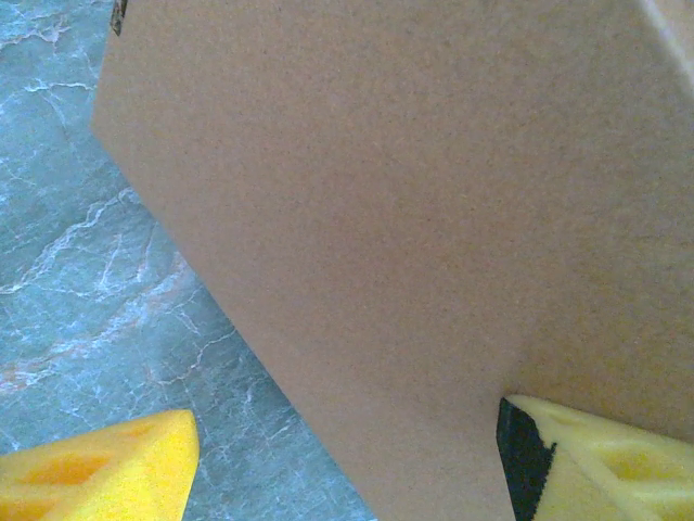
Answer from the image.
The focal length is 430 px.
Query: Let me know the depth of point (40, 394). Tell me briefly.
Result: The range from the camera to point (40, 394) is 15.5 centimeters.
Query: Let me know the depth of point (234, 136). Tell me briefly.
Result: The range from the camera to point (234, 136) is 10.2 centimeters.
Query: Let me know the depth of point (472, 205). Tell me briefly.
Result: The range from the camera to point (472, 205) is 7.4 centimeters.
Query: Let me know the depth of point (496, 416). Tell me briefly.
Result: The range from the camera to point (496, 416) is 9.4 centimeters.
